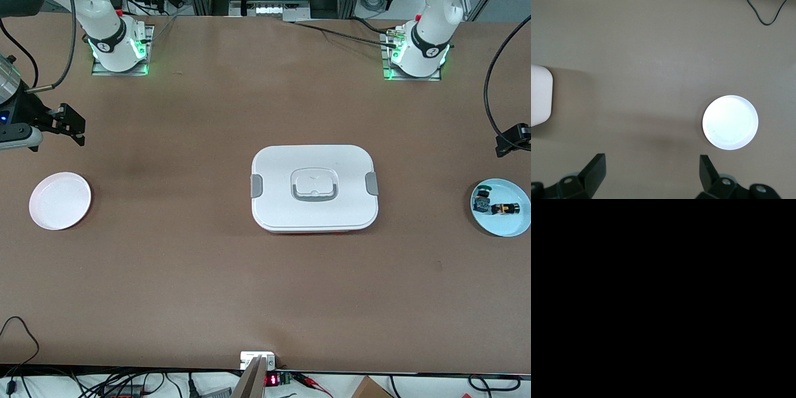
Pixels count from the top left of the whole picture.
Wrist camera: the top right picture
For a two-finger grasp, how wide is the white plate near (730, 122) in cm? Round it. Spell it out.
Nineteen centimetres.
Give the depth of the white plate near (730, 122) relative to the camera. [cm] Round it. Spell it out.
Fifty-five centimetres.
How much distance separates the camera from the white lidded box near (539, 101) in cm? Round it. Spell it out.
Forty-eight centimetres.
